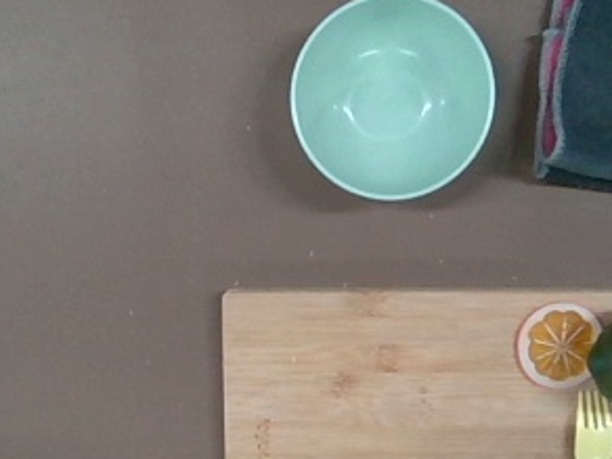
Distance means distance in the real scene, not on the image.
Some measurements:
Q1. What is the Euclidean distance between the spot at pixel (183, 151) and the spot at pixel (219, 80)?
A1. ~5.2 cm

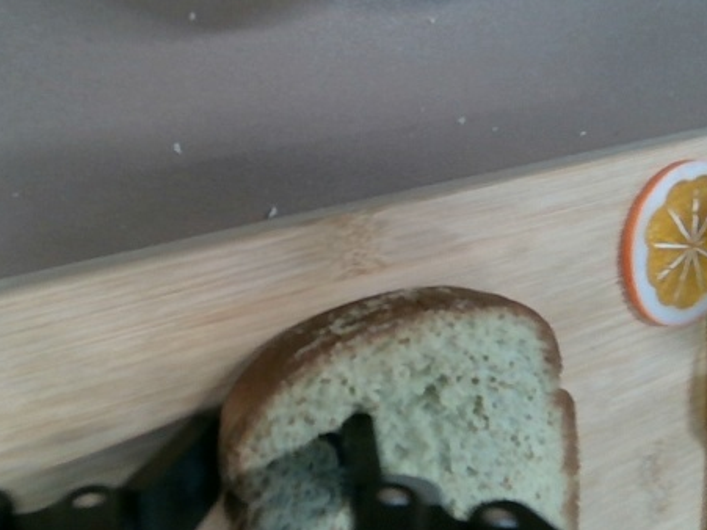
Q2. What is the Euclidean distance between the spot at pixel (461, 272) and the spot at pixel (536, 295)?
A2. ~3.1 cm

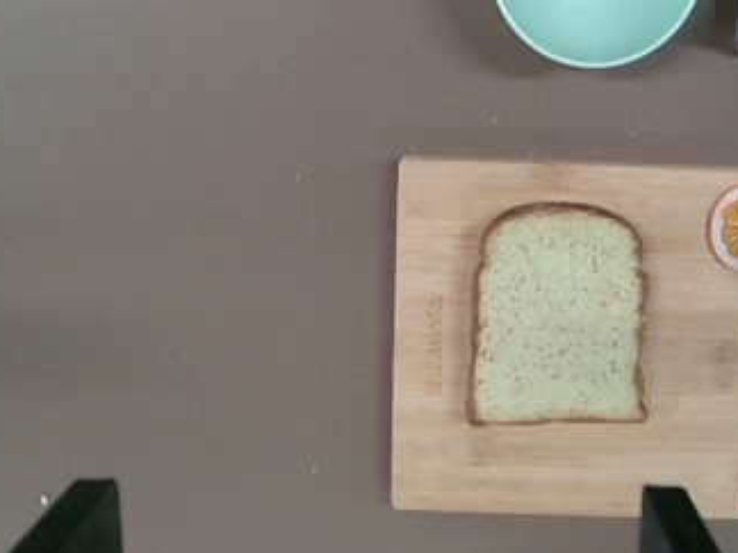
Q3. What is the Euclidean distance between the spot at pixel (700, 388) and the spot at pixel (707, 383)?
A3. ~0.5 cm

